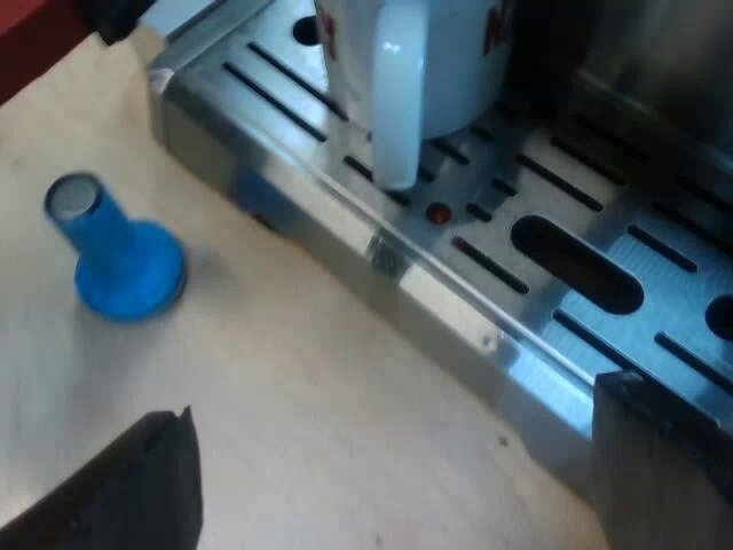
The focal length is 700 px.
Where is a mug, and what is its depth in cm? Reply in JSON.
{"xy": [416, 68], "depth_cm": 21.7}
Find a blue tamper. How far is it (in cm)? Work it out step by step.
Pixel: (131, 268)
Edges: (45, 206), (172, 302)
Size in the image = √((172 − 45)² + (302 − 206)²) = 159 px
True size ≈ 7.3 cm
Distance = focal length × true size ÷ size in the image = 700 × 7.3 ÷ 159 = 32.1 cm
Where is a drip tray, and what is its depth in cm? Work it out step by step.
Pixel: (553, 254)
Edges: (387, 316), (581, 82)
Size in the image = √((581 − 387)² + (316 − 82)²) = 304 px
True size ≈ 13.3 cm
Distance = focal length × true size ÷ size in the image = 700 × 13.3 ÷ 304 = 30.6 cm
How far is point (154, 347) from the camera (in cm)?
33.0
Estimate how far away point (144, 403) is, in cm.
31.8
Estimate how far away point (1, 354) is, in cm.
33.2
